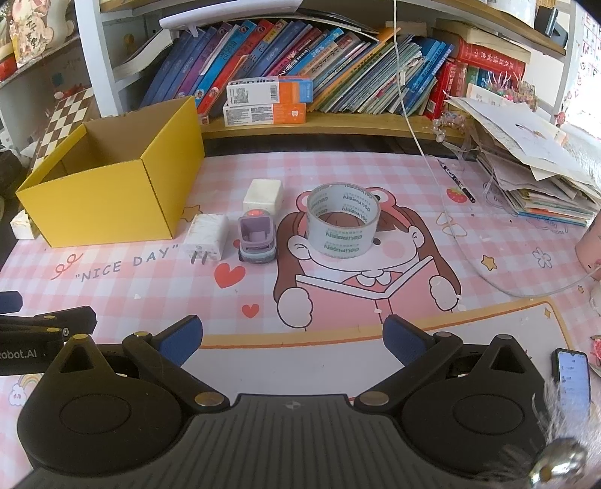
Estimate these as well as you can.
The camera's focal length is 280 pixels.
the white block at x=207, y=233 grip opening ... 46 mm
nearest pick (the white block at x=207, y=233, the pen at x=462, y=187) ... The white block
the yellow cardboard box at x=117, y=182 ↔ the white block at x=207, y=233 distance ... 119 mm
